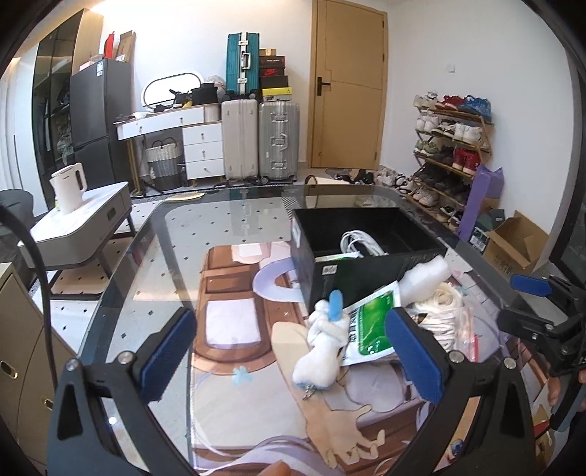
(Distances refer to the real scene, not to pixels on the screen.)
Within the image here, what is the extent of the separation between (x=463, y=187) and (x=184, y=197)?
5.782 feet

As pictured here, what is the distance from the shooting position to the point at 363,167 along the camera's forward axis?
2.589 m

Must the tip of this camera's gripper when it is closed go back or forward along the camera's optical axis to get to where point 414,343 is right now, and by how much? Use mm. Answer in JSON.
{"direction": "back", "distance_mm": 54}

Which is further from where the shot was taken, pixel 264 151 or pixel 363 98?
pixel 363 98

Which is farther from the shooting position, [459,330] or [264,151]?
[264,151]

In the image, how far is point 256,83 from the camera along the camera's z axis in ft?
4.990

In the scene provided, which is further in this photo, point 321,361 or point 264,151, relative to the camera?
point 264,151

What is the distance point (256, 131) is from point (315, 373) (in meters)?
1.896

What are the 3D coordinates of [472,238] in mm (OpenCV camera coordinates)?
(1188, -33, 1134)

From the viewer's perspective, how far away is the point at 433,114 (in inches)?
51.93

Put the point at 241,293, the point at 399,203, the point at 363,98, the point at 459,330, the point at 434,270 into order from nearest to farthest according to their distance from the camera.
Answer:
the point at 459,330
the point at 434,270
the point at 241,293
the point at 399,203
the point at 363,98

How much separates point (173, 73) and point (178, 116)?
663 millimetres

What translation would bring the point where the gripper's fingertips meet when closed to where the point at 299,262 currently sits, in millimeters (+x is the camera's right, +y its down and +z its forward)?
(9, -11, 144)

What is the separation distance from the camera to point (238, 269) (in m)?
0.305

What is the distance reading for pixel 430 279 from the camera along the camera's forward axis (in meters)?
0.208

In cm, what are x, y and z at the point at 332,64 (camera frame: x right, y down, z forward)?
(43.6, -191.4, 182.3)

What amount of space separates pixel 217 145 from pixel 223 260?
1729 mm

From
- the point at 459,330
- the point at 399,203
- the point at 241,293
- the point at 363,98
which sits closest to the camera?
the point at 459,330

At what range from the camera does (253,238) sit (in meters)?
0.384

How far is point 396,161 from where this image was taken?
2.230 m

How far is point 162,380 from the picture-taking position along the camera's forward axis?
0.206ft

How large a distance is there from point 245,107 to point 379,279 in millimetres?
1822

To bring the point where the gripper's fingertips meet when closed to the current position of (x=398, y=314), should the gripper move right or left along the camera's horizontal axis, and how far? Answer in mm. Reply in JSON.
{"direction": "right", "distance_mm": 52}

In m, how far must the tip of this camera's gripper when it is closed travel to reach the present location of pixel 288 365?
0.099

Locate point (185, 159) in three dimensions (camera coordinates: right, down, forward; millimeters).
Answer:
(-979, -770, 1794)

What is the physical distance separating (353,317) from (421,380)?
0.505 ft

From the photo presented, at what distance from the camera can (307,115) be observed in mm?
2125
